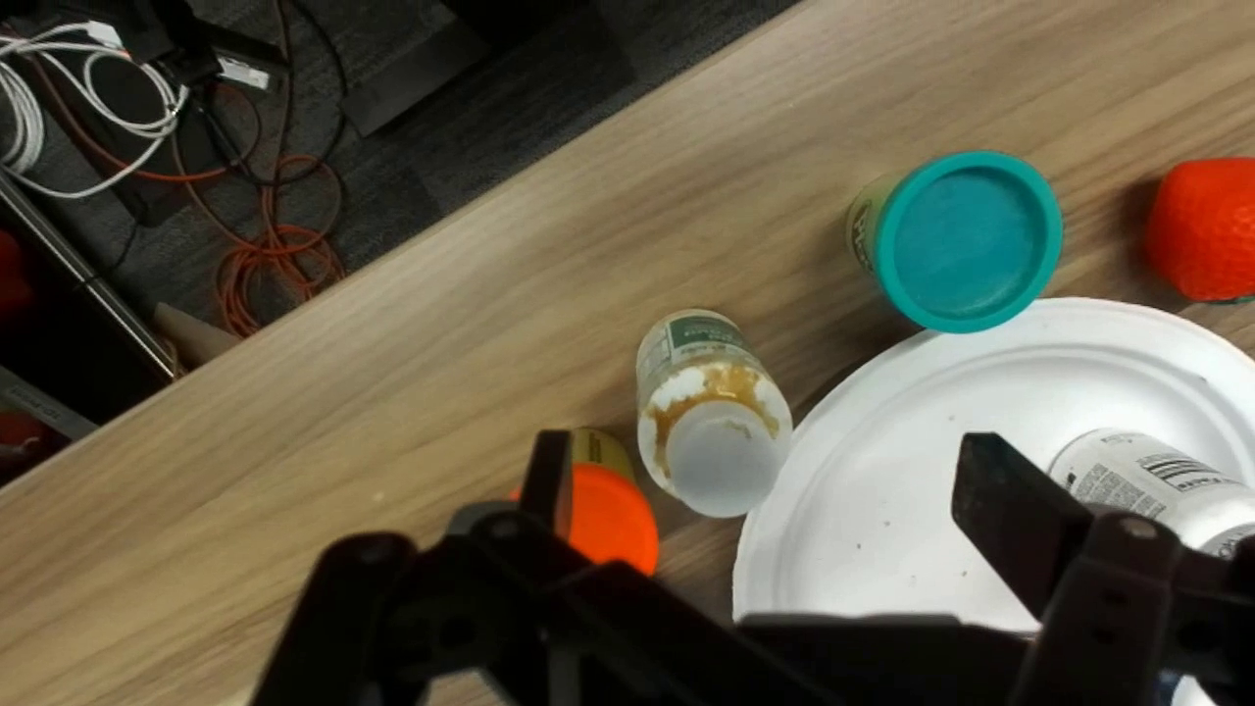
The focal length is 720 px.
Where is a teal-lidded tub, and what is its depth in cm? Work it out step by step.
Position in the image: (965, 245)
Endpoints: (875, 277), (1058, 207)
Apparent size = √((1058 - 875)² + (277 - 207)²) = 196 px
Real size ≈ 5.2 cm
Distance = focal length · real size / apparent size = 720 · 5.2 / 196 = 19.1 cm
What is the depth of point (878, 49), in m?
0.238
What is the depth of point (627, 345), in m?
0.264
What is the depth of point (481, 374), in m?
0.266
